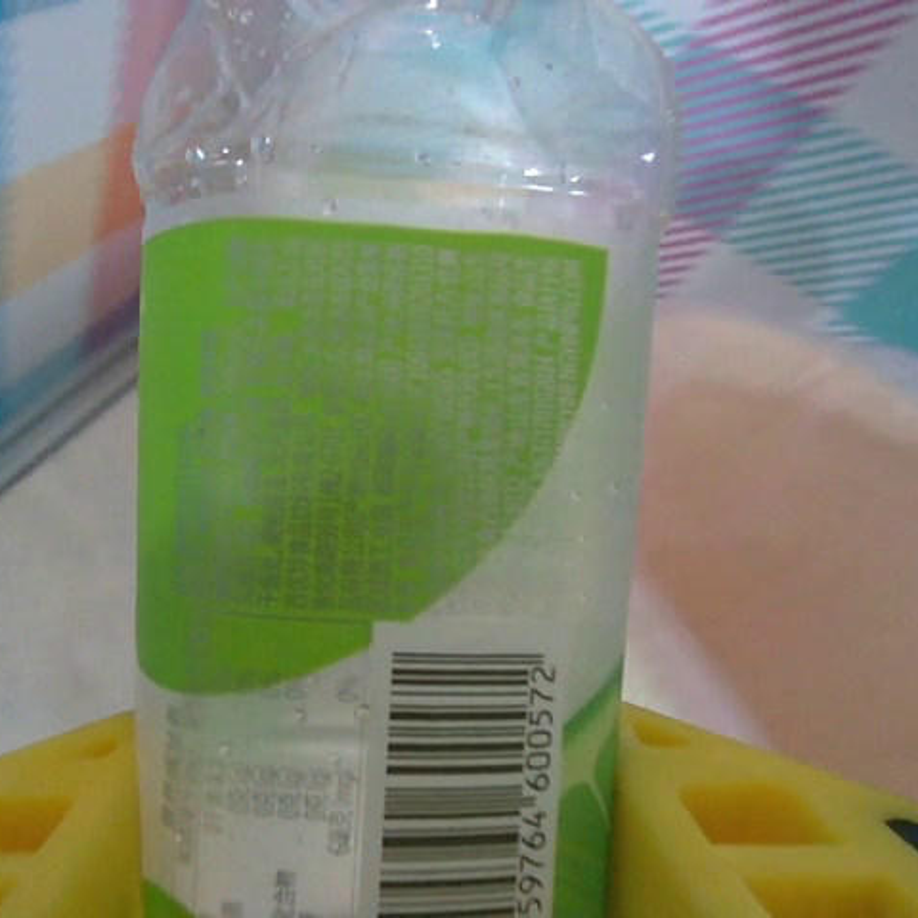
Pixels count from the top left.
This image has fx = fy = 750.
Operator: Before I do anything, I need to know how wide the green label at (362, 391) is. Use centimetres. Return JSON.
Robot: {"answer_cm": 3.6}
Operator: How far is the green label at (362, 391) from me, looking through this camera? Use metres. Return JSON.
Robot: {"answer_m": 0.063}
